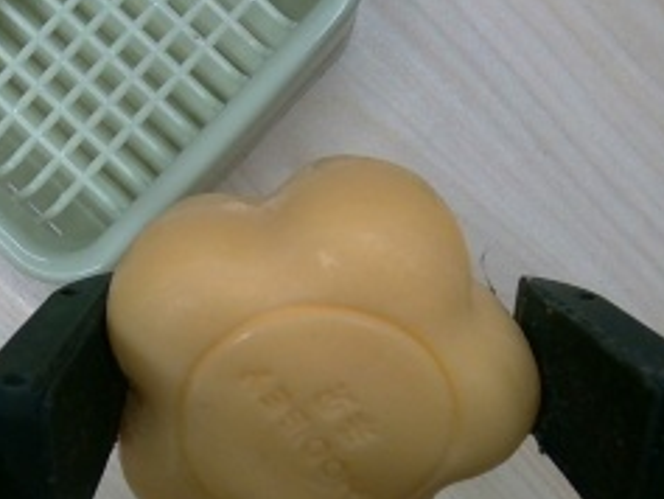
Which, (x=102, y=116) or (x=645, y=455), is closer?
(x=645, y=455)

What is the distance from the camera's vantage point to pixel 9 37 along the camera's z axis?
6.22 inches

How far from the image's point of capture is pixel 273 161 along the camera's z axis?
0.182 metres

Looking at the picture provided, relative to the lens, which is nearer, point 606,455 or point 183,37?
point 606,455

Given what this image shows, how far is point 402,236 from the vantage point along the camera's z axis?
74 millimetres

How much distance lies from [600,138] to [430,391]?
0.474 ft

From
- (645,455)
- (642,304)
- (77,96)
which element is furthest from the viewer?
(642,304)

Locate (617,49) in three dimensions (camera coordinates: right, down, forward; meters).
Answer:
(0.084, -0.059, 0.193)

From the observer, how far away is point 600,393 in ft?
0.262

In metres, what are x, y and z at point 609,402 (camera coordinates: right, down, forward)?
(0.034, 0.019, 0.078)

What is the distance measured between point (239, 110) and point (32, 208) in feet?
0.206

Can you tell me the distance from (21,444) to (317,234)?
0.042m

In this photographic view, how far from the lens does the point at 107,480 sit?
17.7cm

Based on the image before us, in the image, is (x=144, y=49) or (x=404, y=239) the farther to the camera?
(x=144, y=49)

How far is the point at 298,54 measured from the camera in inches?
5.97

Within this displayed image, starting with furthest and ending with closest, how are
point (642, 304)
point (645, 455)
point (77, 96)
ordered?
1. point (642, 304)
2. point (77, 96)
3. point (645, 455)

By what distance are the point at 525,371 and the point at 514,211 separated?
0.360 feet

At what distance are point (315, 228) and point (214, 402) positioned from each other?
2.5 centimetres

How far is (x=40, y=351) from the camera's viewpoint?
69mm

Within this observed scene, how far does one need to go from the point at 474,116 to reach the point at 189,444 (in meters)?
0.143

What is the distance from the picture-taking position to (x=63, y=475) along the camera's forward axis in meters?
0.066

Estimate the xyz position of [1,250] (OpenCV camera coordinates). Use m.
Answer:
(-0.082, 0.000, 0.143)

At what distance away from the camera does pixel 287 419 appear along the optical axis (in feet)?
0.245
